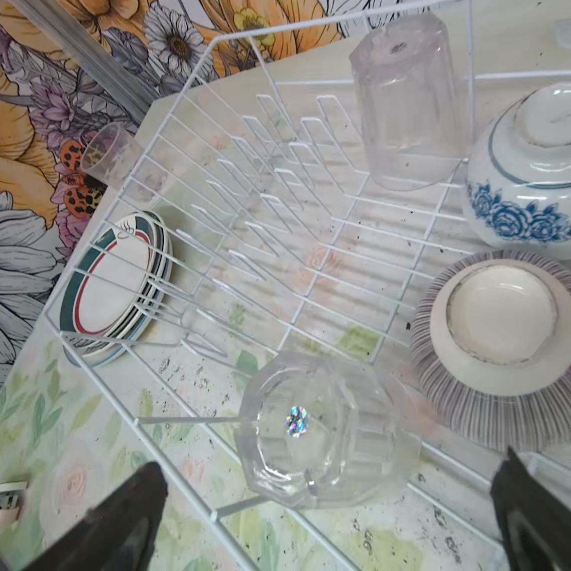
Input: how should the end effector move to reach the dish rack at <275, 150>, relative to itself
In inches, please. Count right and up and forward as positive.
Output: -2.5, 1.6, 16.2
